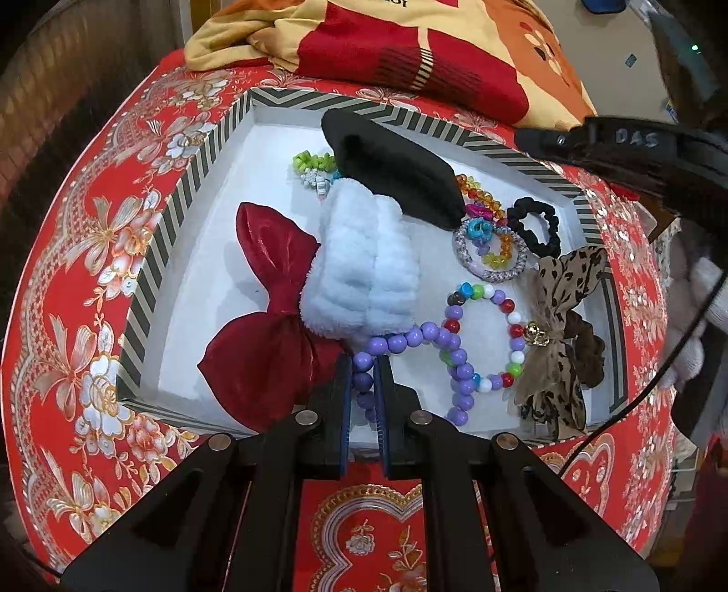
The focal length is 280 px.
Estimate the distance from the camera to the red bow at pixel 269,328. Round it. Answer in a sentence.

The depth of the red bow at pixel 269,328 is 11 cm.

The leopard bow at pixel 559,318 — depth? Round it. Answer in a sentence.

Looking through the camera, the leopard bow at pixel 559,318 is about 16 cm away.

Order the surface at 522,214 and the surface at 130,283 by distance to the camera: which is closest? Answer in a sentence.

Of the surface at 522,214 and the surface at 130,283, the lower depth value goes to the surface at 130,283.

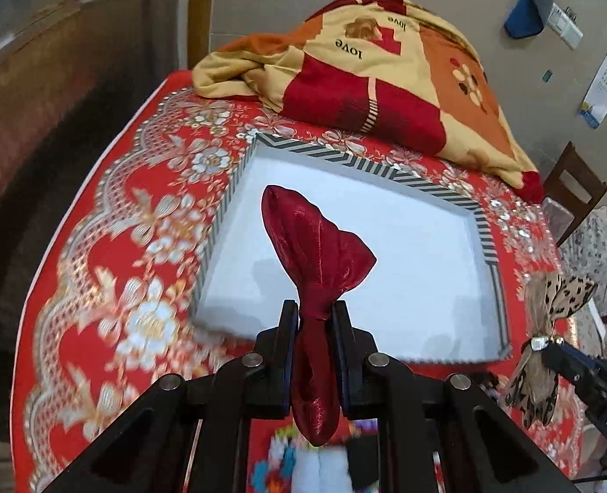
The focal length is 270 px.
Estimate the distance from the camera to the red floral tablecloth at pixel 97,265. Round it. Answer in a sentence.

The depth of the red floral tablecloth at pixel 97,265 is 21 cm.

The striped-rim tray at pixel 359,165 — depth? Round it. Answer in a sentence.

Looking through the camera, the striped-rim tray at pixel 359,165 is about 32 cm away.

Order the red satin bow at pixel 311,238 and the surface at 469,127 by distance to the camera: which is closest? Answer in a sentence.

Of the red satin bow at pixel 311,238 and the surface at 469,127, the lower depth value goes to the red satin bow at pixel 311,238.

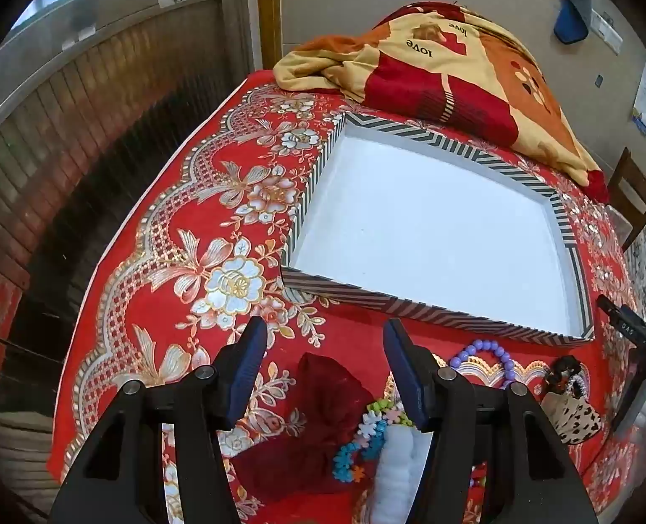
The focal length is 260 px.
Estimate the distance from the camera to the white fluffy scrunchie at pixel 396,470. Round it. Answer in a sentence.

The depth of the white fluffy scrunchie at pixel 396,470 is 11 cm.

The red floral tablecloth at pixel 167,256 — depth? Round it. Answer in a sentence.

Looking through the camera, the red floral tablecloth at pixel 167,256 is about 21 cm away.

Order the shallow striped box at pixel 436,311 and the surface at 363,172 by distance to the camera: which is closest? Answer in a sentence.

Of the shallow striped box at pixel 436,311 and the surface at 363,172, the lower depth value goes to the shallow striped box at pixel 436,311.

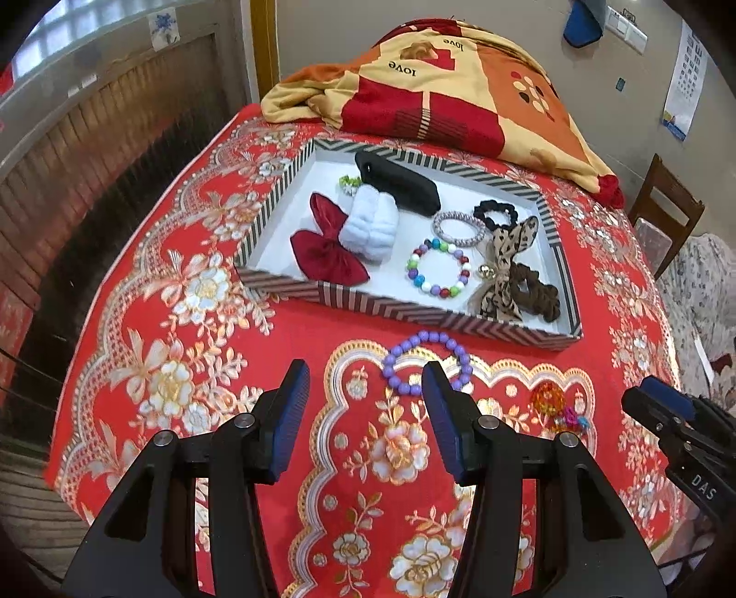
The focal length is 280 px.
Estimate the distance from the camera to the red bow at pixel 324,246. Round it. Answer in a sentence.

The depth of the red bow at pixel 324,246 is 25 cm.

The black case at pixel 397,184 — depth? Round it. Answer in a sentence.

Looking through the camera, the black case at pixel 397,184 is about 29 cm away.

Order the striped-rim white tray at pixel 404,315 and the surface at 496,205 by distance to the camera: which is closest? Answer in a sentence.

Of the striped-rim white tray at pixel 404,315 and the surface at 496,205, the lower depth value goes to the striped-rim white tray at pixel 404,315.

